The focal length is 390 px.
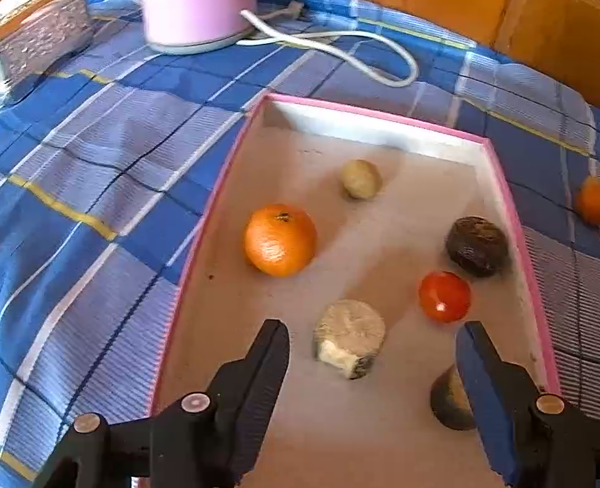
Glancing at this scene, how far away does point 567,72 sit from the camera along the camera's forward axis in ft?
1.33

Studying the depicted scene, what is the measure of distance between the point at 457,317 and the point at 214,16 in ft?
1.28

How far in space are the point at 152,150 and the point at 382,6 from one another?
38.1 centimetres

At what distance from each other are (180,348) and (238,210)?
101 millimetres

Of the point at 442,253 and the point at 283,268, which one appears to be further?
the point at 442,253

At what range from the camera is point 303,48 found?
407 mm

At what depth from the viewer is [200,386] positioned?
177 millimetres

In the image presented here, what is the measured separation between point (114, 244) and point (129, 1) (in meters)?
0.55

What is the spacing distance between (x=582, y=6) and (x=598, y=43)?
5.9cm

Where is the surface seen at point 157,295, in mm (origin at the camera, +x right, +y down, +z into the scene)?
(-84, 30, 213)

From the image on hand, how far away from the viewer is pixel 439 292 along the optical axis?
19.6 cm

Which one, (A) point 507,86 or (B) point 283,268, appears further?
(A) point 507,86

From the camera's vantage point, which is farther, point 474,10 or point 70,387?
point 474,10

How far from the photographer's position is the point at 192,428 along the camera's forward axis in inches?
2.85

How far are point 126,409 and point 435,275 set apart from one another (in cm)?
18.2

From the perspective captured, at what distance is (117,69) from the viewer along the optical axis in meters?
0.38

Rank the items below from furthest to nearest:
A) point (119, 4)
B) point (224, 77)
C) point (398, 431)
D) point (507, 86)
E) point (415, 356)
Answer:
point (119, 4)
point (507, 86)
point (224, 77)
point (415, 356)
point (398, 431)

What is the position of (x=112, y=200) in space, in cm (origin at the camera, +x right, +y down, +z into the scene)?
(-13.5, -2.9, 25.1)

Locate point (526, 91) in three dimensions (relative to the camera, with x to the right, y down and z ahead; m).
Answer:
(0.278, -0.194, 0.394)

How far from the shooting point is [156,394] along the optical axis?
14.5 centimetres

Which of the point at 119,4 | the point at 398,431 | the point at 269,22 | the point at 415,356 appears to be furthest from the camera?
the point at 119,4

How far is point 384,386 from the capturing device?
0.18 m

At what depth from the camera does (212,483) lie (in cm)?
6.8
